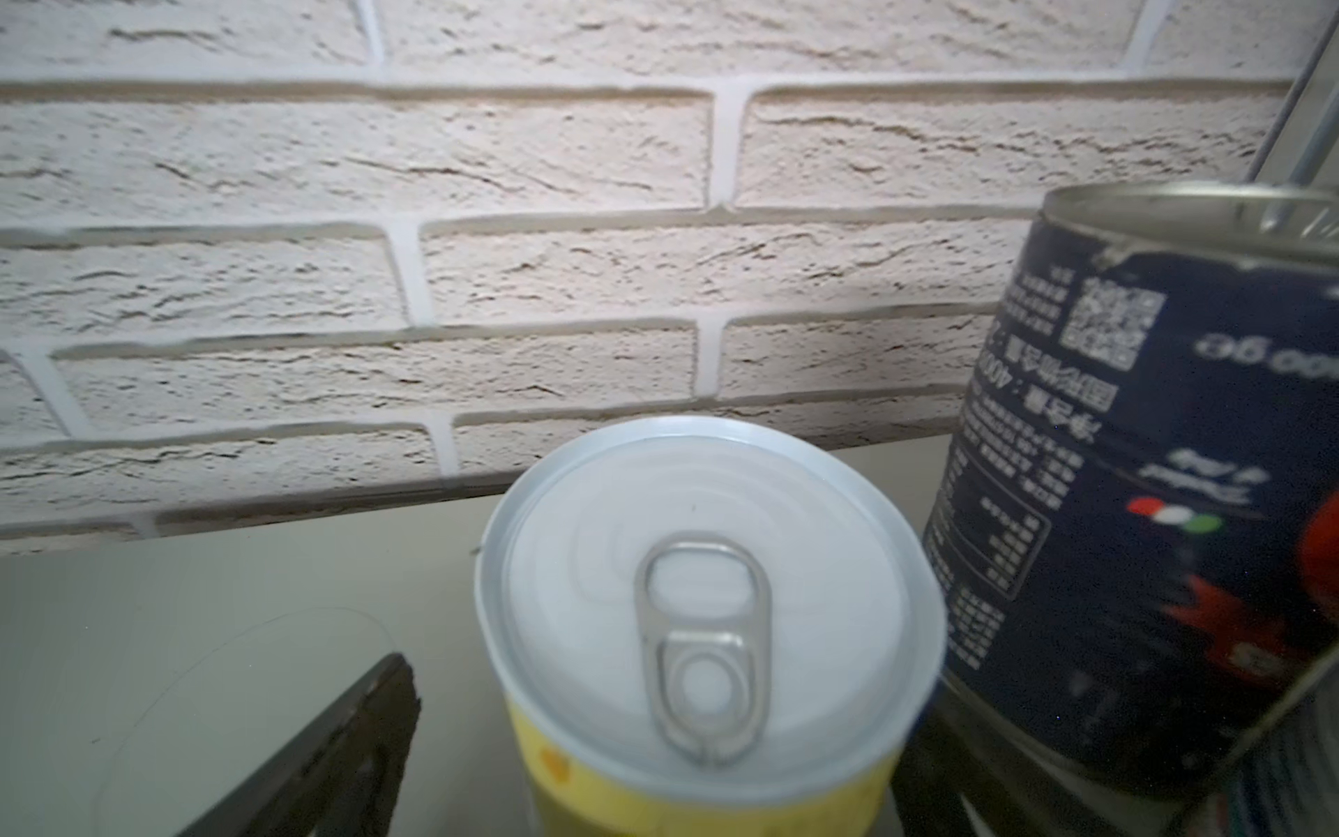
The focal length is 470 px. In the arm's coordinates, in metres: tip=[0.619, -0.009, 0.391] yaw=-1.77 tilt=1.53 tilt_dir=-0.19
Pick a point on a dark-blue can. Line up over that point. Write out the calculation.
Dark-blue can: at (1160, 471)
Where the gripper would land: (636, 675)
Error right in the picture ≈ 0.091 m
Error up in the picture ≈ 0.006 m
Picture right, in the arm's axes = (cos(yaw), sin(yaw)) = (cos(-1.77), sin(-1.77)) = (-0.198, -0.980)
Picture up, in the arm's axes = (-sin(yaw), cos(yaw)) = (0.980, -0.198)
Move = error right × picture right + error up × picture up = 0.091 × (-0.198, -0.980) + 0.006 × (0.980, -0.198) = (-0.012, -0.090) m
Goal = tip + move = (0.619, -0.009) + (-0.012, -0.090) = (0.607, -0.099) m
Distance to move = √((-0.012)² + (-0.090)²) = 0.091 m
Already lined up (within 0.02 m)? 0.091 ≥ 0.02, so no
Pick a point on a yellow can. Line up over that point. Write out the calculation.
Yellow can: at (710, 616)
Where the gripper would land: (636, 675)
Error right in the picture ≈ 0.013 m
Error up in the picture ≈ -0.010 m (as if seen from straight overhead; perspective puts the point's pixel above the landing spot)
Picture right, in the arm's axes = (cos(yaw), sin(yaw)) = (cos(-1.77), sin(-1.77)) = (-0.198, -0.980)
Picture up, in the arm's axes = (-sin(yaw), cos(yaw)) = (0.980, -0.198)
Move = error right × picture right + error up × picture up = 0.013 × (-0.198, -0.980) + (-0.010) × (0.980, -0.198) = (-0.012, -0.011) m
Goal = tip + move = (0.619, -0.009) + (-0.012, -0.011) = (0.607, -0.020) m
Distance to move = √((-0.012)² + (-0.011)²) = 0.016 m
Already lined up (within 0.02 m)? 0.016 < 0.02, so yes
